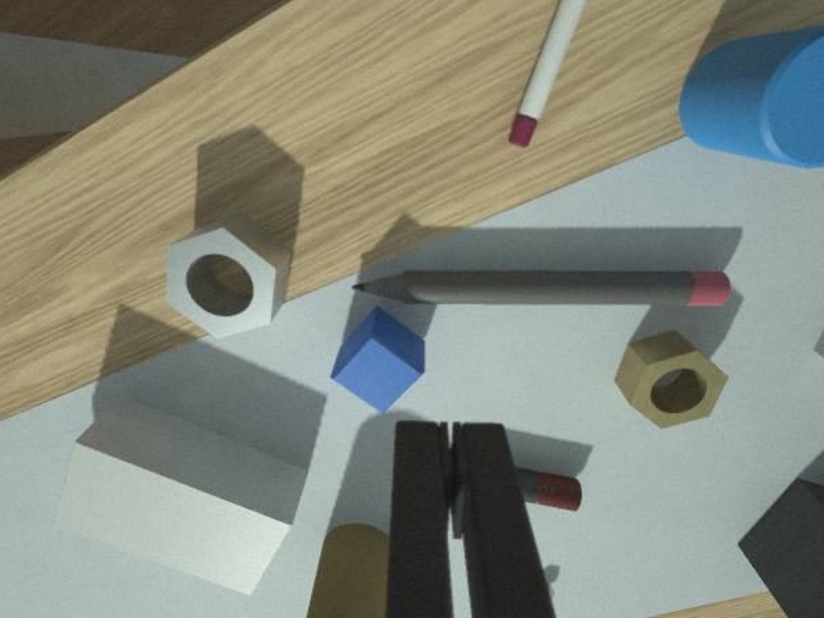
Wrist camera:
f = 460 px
**Looking at the image, does the cylinder @ column 351, row 574 sit to the right of the end effector?**
no

**Looking at the image, does the marker @ column 555, row 288 sit to the right of the end effector?**
yes

**Looking at the image, does the nut @ column 679, row 393 sit to the right of the end effector?**
yes

**Looking at the image, does the cylinder @ column 772, row 97 sit to the right of the end effector?**
yes

**Looking at the image, does the battery @ column 550, row 490 sit to the right of the end effector?**
yes

**Looking at the image, does the nut @ column 209, row 293 sit to the right of the end effector?**
no

**What's the horizontal offset of the pen @ column 555, row 47 from the tool tip in this view, in centimeters?**
About 3.6 centimeters right, I think.

**How far the fingers are from the cube @ column 380, row 360, in centimeters?**
Around 6.7 centimeters, I'd say.

